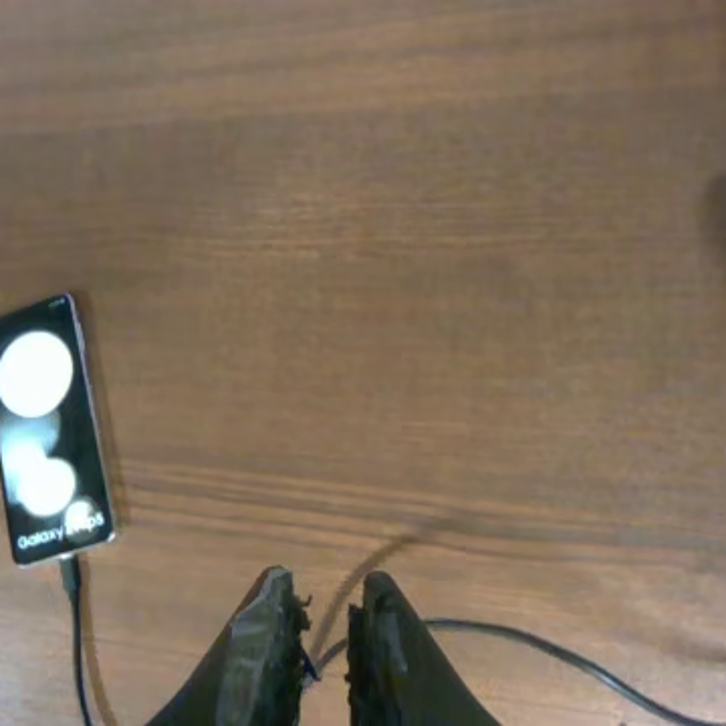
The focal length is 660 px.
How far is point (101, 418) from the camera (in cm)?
41.5
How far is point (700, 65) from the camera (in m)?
0.38
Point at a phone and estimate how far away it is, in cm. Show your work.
Location: (29, 339)
Edges: (26, 307), (65, 552)
Span in pixels = sqrt((65 - 26)^2 + (552 - 307)^2) = 248 px
Real span: about 16.3 cm
Depth = focal length * real span / span in pixels = 660 * 16.3 / 248 = 43.4 cm
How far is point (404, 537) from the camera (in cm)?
36.1
